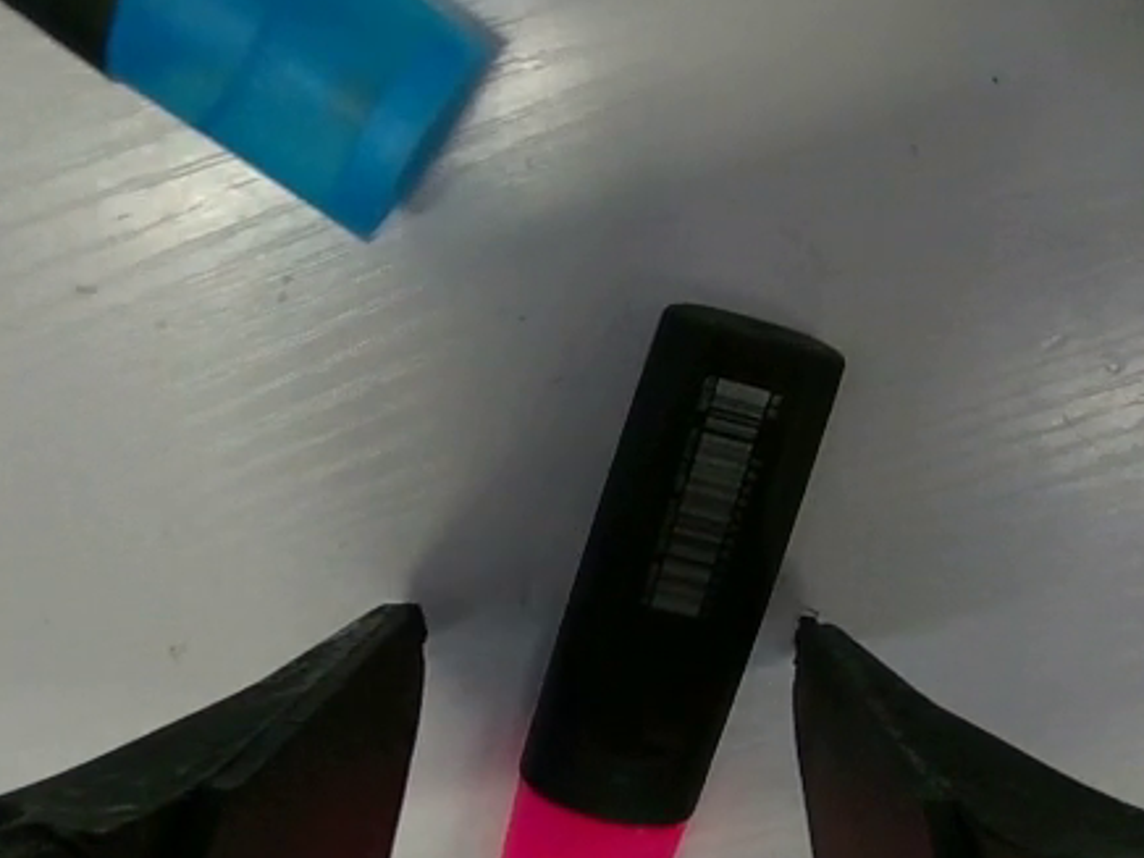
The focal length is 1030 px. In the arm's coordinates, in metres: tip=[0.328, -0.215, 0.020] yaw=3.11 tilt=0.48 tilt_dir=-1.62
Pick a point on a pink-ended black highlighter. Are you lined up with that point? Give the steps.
Pink-ended black highlighter: pixel (683, 594)
Where the gripper would land: (600, 638)
Gap right in the image ≈ 0.012 m
Gap up in the image ≈ 0.011 m
Image right, in the arm's axes = (cos(yaw), sin(yaw)) = (cos(3.11), sin(3.11)) = (-1.000, 0.032)
Image up, in the arm's axes = (-sin(yaw), cos(yaw)) = (-0.032, -1.000)
Move = gap right · image right + gap up · image up = 0.012 · (-1.000, 0.032) + 0.011 · (-0.032, -1.000) = (-0.012, -0.011) m
New position = tip + move = (0.328, -0.215) + (-0.012, -0.011) = (0.316, -0.226) m
Length of the move = √((-0.012)² + (-0.011)²) = 0.016 m
Lined up (within 0.02 m)? 0.016 < 0.02, so yes
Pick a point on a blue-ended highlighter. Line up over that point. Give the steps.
Blue-ended highlighter: pixel (276, 43)
Where the gripper would land: (600, 638)
Gap right in the image ≈ -0.032 m
Gap up in the image ≈ 0.078 m
Image right, in the arm's axes = (cos(yaw), sin(yaw)) = (cos(3.11), sin(3.11)) = (-1.000, 0.032)
Image up, in the arm's axes = (-sin(yaw), cos(yaw)) = (-0.032, -1.000)
Move = gap right · image right + gap up · image up = -0.032 · (-1.000, 0.032) + 0.078 · (-0.032, -1.000) = (0.030, -0.079) m
New position = tip + move = (0.328, -0.215) + (0.030, -0.079) = (0.358, -0.294) m
Length of the move = √(0.030² + (-0.079)²) = 0.085 m
Already lined up (within 0.02 m)? 0.085 ≥ 0.02, so no
